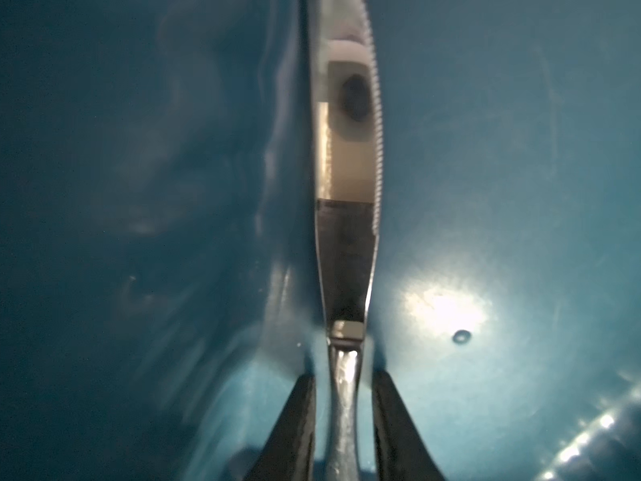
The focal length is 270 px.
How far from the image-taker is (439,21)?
0.053 meters

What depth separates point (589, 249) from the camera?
6.9 cm

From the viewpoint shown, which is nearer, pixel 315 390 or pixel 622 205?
pixel 622 205

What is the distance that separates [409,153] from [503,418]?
105 millimetres

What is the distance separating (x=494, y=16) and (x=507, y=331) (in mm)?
80

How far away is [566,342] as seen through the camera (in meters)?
0.083

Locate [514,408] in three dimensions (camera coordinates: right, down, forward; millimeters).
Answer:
(74, 60, 99)

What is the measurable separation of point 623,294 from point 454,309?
0.160ft

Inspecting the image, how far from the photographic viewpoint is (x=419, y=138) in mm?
62

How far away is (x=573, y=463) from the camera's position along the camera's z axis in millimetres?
107

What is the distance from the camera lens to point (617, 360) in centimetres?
8.5

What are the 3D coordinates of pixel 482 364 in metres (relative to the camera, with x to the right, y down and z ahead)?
(0.056, 0.040, 0.090)

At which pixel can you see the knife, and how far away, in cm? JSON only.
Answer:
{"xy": [347, 209], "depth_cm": 6.7}

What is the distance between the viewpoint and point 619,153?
59 millimetres

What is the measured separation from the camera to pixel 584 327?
0.080 meters

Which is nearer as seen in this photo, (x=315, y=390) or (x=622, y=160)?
(x=622, y=160)

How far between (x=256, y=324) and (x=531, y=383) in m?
0.099

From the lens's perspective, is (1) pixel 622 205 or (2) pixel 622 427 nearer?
(1) pixel 622 205
